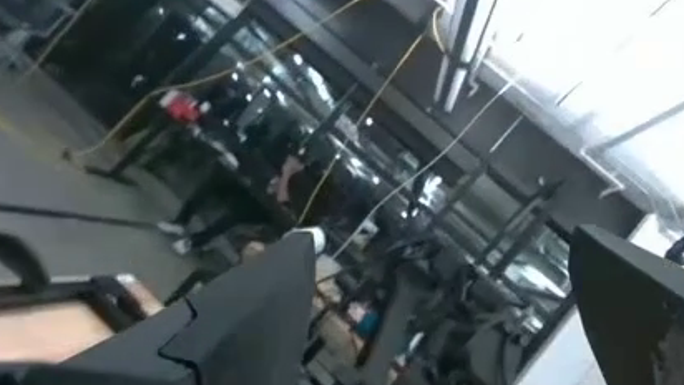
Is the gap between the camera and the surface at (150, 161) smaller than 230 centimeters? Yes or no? No
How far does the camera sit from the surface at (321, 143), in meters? About 4.517 meters from the camera.
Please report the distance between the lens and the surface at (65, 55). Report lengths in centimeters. Somewhere near 498.6 centimeters.
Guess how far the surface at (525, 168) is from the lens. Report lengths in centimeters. Estimated at 443.4 centimeters.
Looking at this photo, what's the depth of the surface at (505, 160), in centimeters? Depth: 445.4 centimeters.
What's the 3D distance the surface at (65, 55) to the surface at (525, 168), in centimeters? Roughly 417.5 centimeters.
